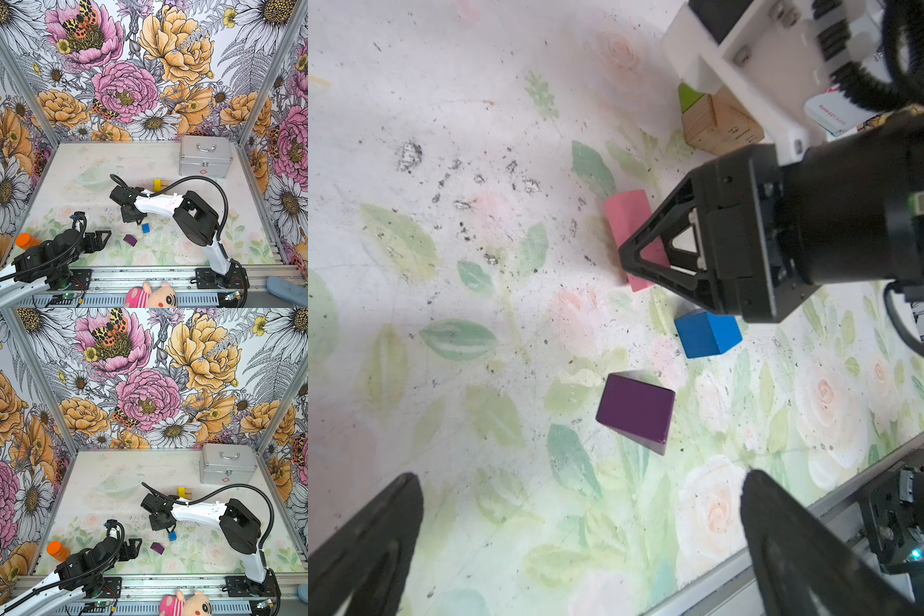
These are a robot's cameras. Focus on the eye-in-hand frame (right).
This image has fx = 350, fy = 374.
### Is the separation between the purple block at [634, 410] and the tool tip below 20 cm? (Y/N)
Y.

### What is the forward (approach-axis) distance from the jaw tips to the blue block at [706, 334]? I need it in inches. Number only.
5.6

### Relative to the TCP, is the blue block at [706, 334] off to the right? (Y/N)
Y.

